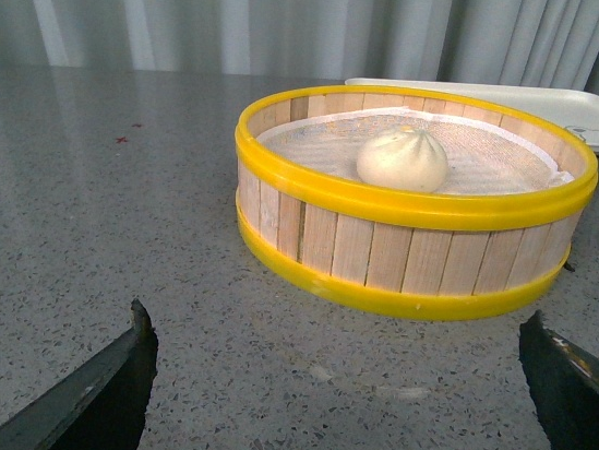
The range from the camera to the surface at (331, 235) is 21 centimetres.
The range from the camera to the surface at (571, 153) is 28 centimetres.
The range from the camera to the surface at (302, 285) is 23 centimetres.
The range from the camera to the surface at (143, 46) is 70 centimetres.
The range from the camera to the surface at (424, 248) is 20 centimetres.
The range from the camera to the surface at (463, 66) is 74 centimetres.
